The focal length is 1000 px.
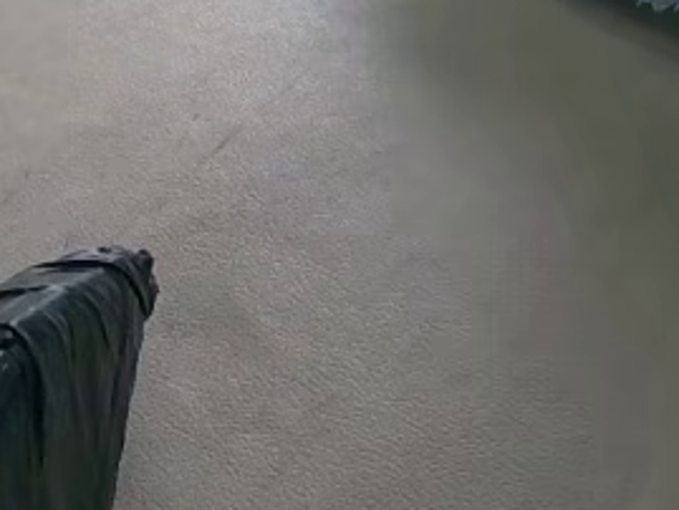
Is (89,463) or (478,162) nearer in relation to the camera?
(89,463)

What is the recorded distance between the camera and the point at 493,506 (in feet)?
0.30

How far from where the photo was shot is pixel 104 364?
9.1 cm

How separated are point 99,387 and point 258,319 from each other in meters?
0.02

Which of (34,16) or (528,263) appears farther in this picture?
(34,16)

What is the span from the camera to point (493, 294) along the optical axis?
108 millimetres

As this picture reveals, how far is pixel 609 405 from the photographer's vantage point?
0.10m

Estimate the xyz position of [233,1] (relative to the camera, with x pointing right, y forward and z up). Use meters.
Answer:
(-0.016, 0.146, 0.038)

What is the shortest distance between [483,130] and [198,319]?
0.04 m

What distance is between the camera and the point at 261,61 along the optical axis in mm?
136

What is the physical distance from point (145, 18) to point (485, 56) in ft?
0.17

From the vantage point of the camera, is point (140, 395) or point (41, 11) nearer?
point (140, 395)

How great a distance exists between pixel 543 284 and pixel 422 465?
2.5 cm

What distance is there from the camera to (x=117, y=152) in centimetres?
12.7

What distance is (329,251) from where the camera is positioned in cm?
11.3

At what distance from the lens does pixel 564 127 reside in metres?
0.12

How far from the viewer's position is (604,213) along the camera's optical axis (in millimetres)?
113

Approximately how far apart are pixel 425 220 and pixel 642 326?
2.7 centimetres

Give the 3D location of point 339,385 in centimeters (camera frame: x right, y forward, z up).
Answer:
(0.0, 10.2, -1.3)

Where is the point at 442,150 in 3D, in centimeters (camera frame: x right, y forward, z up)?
(1.3, 12.1, 1.3)
